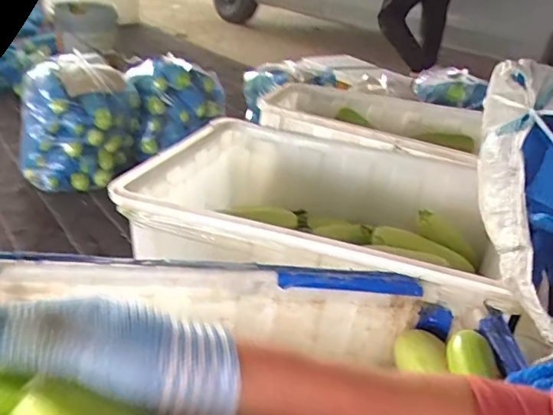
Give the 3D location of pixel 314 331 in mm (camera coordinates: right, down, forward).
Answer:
(53, 174, 703)

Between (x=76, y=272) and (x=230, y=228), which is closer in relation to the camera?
(x=76, y=272)

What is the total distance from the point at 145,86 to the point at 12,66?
980 millimetres

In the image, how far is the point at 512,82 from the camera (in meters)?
0.690

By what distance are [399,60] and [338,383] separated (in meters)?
2.594

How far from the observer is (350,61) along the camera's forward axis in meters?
2.150

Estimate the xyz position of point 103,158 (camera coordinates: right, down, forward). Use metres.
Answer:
(-0.517, -0.145, 1.502)

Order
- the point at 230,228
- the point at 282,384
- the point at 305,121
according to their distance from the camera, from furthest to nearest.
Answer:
the point at 305,121 > the point at 230,228 > the point at 282,384

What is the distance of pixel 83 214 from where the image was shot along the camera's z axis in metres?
1.375

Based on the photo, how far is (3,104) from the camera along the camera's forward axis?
2.006m

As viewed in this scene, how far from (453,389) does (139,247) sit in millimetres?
682

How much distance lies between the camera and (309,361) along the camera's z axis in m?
0.268

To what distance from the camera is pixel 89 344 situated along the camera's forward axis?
0.217 meters

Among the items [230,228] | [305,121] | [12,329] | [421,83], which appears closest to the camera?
[12,329]

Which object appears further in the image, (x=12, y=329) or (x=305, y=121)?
(x=305, y=121)

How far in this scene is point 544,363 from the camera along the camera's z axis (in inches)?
21.94

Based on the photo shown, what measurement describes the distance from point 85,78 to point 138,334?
1.378 meters

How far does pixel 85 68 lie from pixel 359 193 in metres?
0.874

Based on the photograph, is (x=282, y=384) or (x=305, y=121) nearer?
(x=282, y=384)

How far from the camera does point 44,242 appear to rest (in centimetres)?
127.4

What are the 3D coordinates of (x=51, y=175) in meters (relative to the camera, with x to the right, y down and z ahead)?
(-0.655, -0.093, 1.468)

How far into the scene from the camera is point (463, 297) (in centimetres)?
68.4

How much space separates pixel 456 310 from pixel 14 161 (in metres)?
1.455
